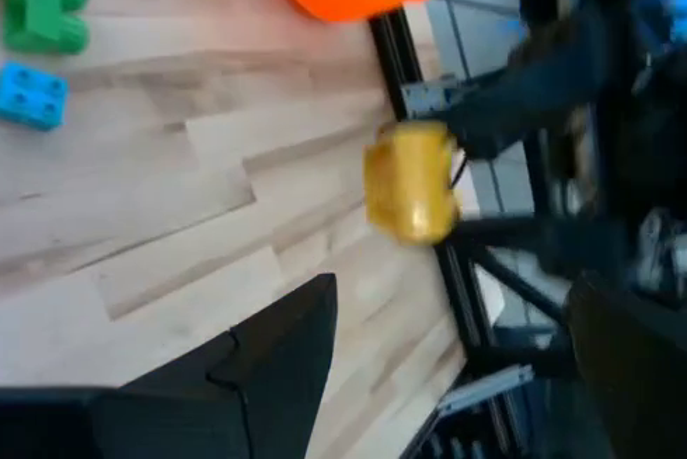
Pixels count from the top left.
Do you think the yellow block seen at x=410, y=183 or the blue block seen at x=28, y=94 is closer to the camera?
yellow block

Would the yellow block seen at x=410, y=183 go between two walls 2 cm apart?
No.

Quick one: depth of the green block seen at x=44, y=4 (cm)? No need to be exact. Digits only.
29

